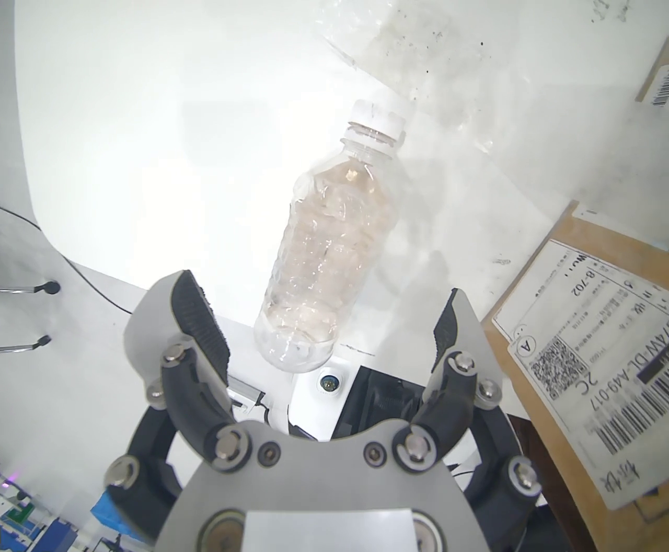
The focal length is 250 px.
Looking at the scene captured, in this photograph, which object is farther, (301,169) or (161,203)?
(161,203)

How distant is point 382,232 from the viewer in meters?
0.166

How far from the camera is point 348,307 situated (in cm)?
18.3

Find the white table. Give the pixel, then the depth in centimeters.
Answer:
[131,130], 18.3 centimeters

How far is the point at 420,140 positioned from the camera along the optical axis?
16.2 centimetres

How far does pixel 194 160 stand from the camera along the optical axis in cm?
18.8

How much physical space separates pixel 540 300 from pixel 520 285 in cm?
2.5

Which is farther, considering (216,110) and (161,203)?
(161,203)

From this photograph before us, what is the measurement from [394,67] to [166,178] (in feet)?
0.607

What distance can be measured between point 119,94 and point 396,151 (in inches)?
8.18

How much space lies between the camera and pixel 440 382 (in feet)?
0.266

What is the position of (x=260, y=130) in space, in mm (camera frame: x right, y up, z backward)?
(-46, 104, -172)

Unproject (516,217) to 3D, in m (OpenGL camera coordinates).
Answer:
(0.138, 0.044, -0.175)

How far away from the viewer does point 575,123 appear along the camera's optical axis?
14.3cm

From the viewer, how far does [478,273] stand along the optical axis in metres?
0.198

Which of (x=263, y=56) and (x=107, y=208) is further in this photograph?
(x=107, y=208)

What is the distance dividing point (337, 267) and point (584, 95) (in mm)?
187

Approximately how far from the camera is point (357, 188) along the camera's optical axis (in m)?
0.147

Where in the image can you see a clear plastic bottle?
[330,245]
